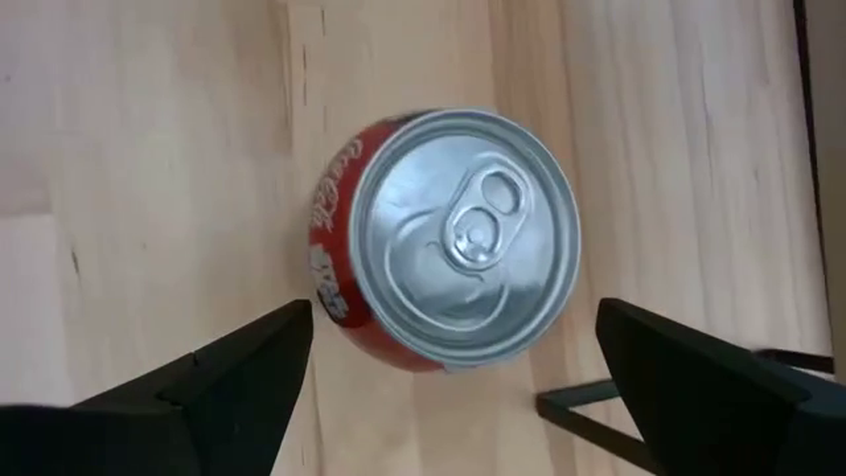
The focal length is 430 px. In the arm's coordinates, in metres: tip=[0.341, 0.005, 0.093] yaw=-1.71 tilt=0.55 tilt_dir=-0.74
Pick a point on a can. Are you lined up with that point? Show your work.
Can: pixel (444, 238)
Where the gripper would land: (462, 314)
Offset right in the image ≈ -0.012 m
Offset up in the image ≈ 0.018 m
Image right, in the arm's axes = (cos(yaw), sin(yaw)) = (cos(-1.71), sin(-1.71)) = (-0.139, -0.990)
Image up, in the arm's axes = (-sin(yaw), cos(yaw)) = (0.990, -0.139)
Move = offset right × image right + offset up × image up = -0.012 × (-0.139, -0.990) + 0.018 × (0.990, -0.139) = (0.019, 0.009) m
Goal = tip + move = (0.341, 0.005) + (0.019, 0.009) = (0.360, 0.014) m
Length of the move = √(0.019² + 0.009²) = 0.021 m
Lined up (within 0.02 m)? 0.021 ≥ 0.02, so no
